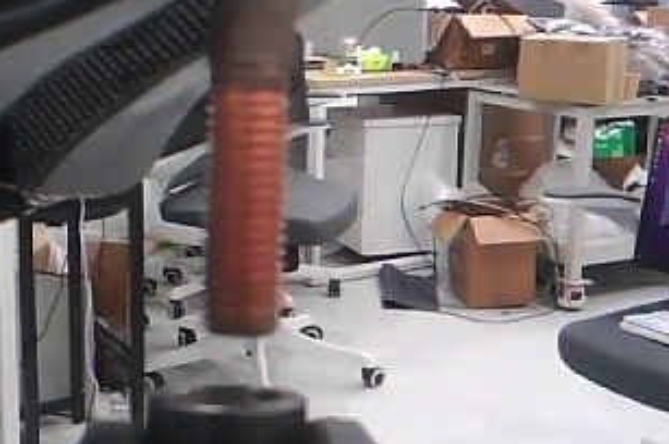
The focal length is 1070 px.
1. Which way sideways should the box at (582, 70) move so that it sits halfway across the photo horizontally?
left
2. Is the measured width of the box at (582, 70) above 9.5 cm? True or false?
true
